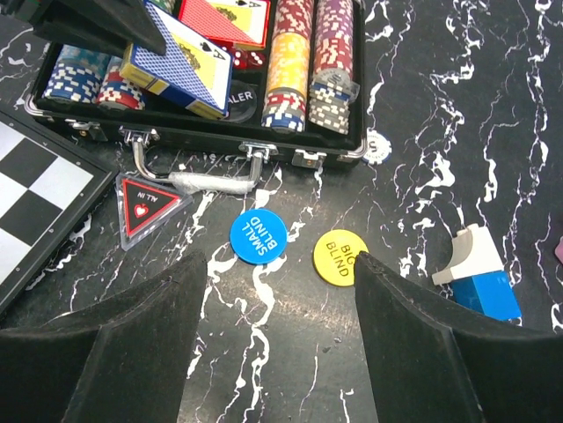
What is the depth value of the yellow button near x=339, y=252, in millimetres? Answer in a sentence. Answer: From the viewpoint of this photo, the yellow button near x=339, y=252 is 305 millimeters away.
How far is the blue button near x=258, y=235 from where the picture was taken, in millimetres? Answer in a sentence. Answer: The distance between the lens and the blue button near x=258, y=235 is 302 millimeters.
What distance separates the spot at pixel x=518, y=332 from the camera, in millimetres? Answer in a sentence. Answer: The distance from the camera to the spot at pixel x=518, y=332 is 65 millimeters.
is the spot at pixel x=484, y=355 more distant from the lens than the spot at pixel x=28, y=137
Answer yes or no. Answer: no
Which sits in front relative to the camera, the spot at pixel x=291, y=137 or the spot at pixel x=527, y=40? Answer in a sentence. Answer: In the depth comparison of the spot at pixel x=291, y=137 and the spot at pixel x=527, y=40, the closer one is the spot at pixel x=291, y=137.
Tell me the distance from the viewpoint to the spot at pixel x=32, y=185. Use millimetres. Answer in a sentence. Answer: From the lens, the spot at pixel x=32, y=185 is about 279 millimeters away.
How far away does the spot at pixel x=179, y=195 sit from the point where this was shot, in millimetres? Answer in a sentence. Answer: The spot at pixel x=179, y=195 appears at a camera distance of 303 millimeters.
